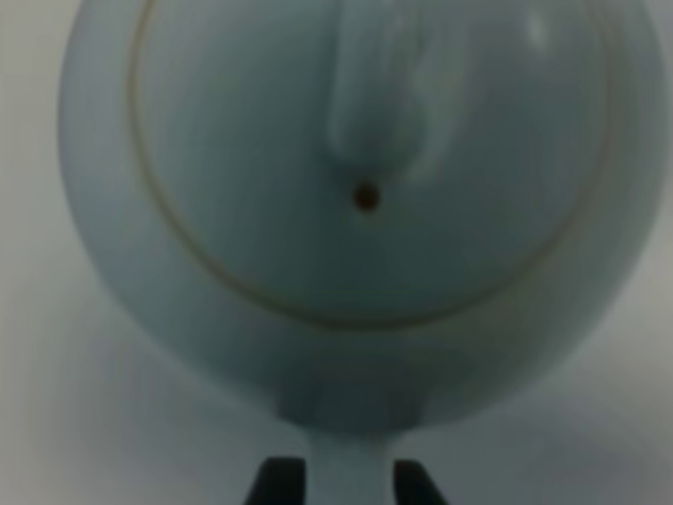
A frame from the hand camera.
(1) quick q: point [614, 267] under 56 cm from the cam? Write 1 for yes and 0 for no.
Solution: 1
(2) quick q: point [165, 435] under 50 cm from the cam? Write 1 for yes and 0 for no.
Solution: 1
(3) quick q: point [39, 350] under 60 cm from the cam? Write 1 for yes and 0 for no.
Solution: 1
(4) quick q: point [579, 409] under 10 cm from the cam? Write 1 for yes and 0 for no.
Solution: 0
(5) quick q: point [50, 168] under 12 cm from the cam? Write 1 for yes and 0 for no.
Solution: 0
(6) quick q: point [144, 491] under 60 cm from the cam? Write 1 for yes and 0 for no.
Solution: 1
